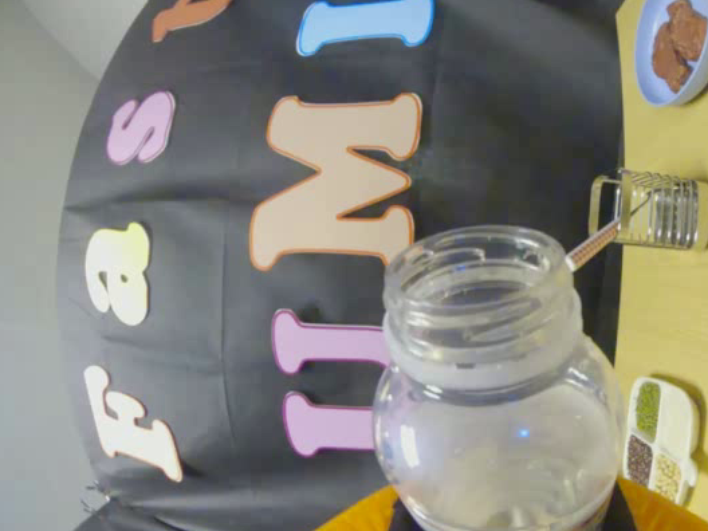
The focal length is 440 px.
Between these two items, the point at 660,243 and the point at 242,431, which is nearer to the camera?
the point at 660,243

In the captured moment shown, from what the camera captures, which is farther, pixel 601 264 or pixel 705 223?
pixel 601 264

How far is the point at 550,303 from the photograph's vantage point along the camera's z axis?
0.07 meters

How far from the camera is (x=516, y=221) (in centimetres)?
68.6

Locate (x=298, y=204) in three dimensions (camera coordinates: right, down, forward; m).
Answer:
(-0.107, -0.126, 0.800)

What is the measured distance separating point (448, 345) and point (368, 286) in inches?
26.37

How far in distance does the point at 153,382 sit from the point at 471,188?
808 mm

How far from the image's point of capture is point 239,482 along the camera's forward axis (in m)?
0.82

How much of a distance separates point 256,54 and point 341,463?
98.6 cm

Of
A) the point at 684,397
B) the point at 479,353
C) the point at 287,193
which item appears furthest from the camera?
the point at 287,193

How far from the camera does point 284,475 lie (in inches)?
30.76

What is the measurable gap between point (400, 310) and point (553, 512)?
0.208ft

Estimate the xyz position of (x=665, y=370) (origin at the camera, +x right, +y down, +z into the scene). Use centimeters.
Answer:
(31.8, 12.4, 36.0)

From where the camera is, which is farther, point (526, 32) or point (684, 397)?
point (526, 32)

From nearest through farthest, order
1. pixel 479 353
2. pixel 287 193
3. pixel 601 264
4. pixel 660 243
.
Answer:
pixel 479 353 → pixel 660 243 → pixel 601 264 → pixel 287 193

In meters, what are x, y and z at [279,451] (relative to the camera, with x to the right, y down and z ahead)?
(-0.171, 0.395, 0.786)

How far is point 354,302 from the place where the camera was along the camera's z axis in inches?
29.64

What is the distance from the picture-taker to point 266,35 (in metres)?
0.89

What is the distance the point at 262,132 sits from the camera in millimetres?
847

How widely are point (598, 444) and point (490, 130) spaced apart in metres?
0.73

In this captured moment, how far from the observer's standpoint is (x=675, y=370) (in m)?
0.34

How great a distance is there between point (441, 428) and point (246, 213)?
0.80 m

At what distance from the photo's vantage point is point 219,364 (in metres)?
0.83
